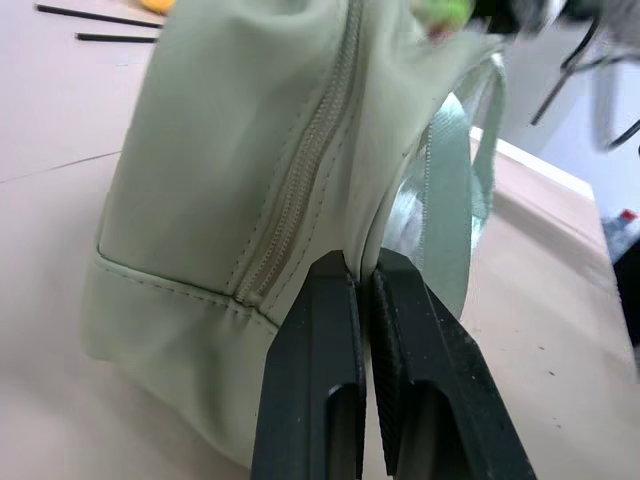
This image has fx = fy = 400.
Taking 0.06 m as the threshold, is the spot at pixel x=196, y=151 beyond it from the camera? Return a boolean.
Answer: true
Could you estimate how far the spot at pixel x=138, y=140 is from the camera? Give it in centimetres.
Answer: 11 cm
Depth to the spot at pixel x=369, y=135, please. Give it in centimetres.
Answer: 9 cm
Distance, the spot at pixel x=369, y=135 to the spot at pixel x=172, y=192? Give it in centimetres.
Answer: 6 cm
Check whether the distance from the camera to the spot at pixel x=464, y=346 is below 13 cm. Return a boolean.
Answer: true
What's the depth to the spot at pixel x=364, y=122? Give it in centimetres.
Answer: 9 cm
